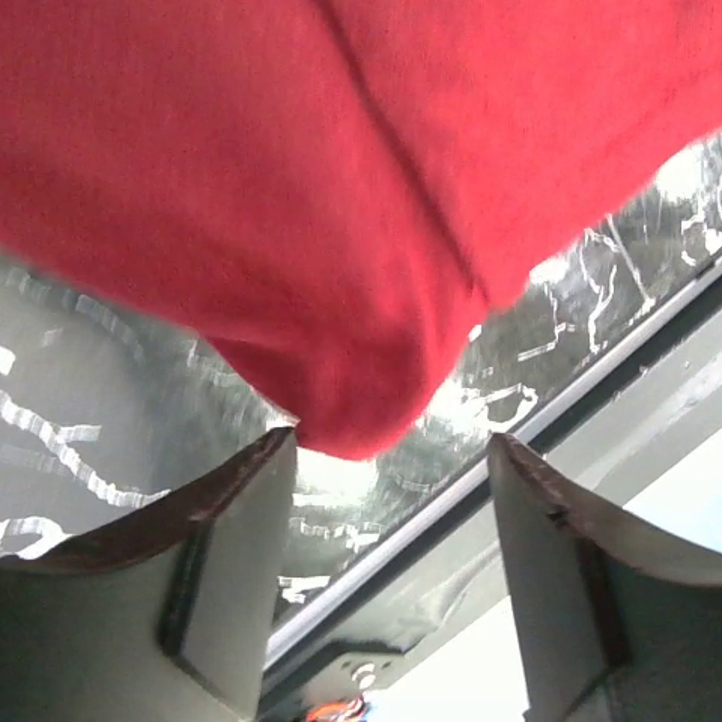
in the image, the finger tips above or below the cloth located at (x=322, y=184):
below
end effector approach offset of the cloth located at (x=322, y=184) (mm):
36
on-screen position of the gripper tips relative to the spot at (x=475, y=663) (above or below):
above
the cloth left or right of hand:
left
